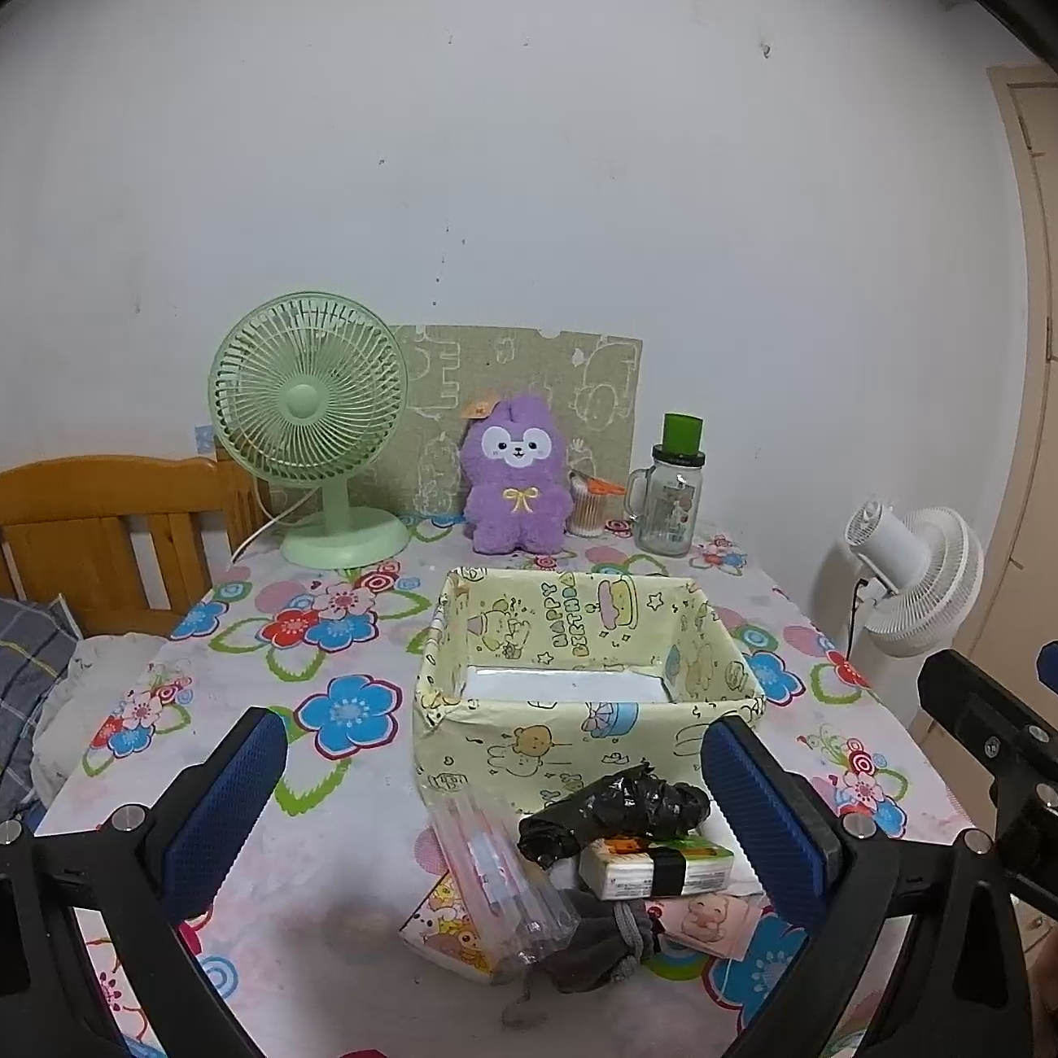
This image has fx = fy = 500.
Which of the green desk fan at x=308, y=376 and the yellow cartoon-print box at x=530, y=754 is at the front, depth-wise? That would be the yellow cartoon-print box.
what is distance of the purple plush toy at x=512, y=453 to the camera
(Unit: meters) It's 0.620 m away.
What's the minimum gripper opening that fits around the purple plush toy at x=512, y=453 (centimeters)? Somewhere near 12.5 cm.
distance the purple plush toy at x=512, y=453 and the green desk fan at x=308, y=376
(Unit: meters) approx 0.275 m
